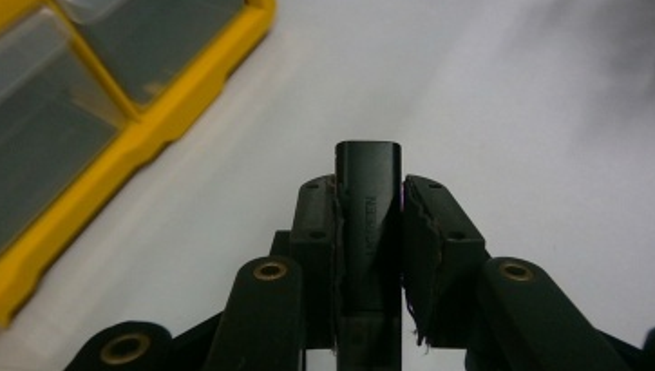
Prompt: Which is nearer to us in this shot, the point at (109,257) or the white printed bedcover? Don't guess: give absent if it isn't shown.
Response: absent

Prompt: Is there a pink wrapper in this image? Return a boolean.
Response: False

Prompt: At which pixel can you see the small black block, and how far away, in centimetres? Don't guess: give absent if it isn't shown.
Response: (366,252), 8.9 centimeters

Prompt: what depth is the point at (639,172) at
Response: ~22.5 centimeters.

